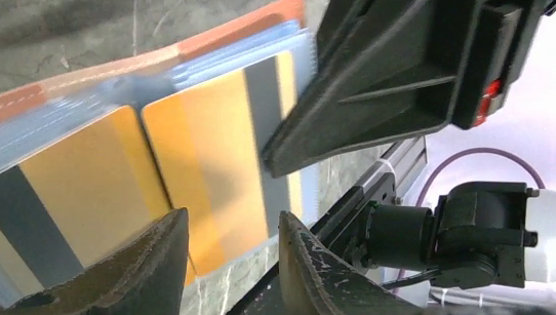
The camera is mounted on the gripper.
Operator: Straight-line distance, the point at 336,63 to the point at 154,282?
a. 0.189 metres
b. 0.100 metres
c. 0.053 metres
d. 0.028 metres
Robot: b.
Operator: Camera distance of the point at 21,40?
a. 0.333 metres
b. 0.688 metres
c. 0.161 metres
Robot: c.
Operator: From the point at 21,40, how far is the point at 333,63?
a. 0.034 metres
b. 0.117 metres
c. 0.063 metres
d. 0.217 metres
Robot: b.
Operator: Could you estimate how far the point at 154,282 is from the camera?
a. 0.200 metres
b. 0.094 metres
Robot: b.
